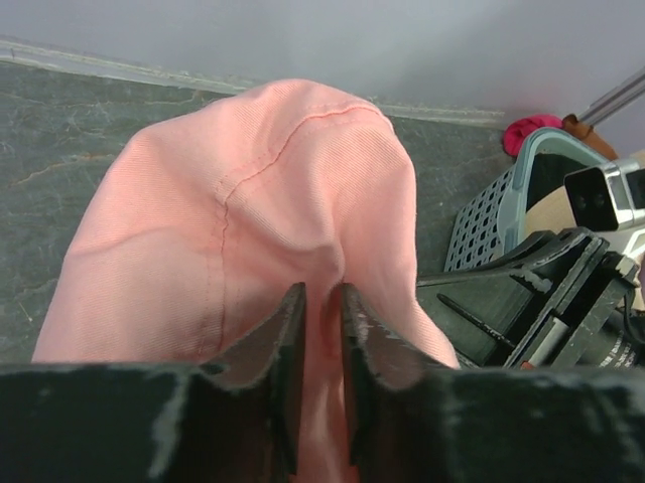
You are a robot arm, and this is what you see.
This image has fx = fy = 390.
distance from camera to the surface at (x=39, y=22) - 0.425 meters
range to the surface at (x=174, y=102) - 0.503 meters
3D distance between the surface at (x=74, y=56) and the surface at (x=96, y=315) - 0.476 meters
the surface at (x=495, y=195) distance from viewpoint - 0.504 meters
measured depth of the surface at (x=96, y=315) - 0.123 meters
the surface at (x=74, y=56)/the surface at (x=324, y=275) closer to camera - the surface at (x=324, y=275)
the surface at (x=175, y=421) distance from lens - 0.031 meters
the surface at (x=175, y=421) ↔ the surface at (x=324, y=275) distance - 0.113 meters
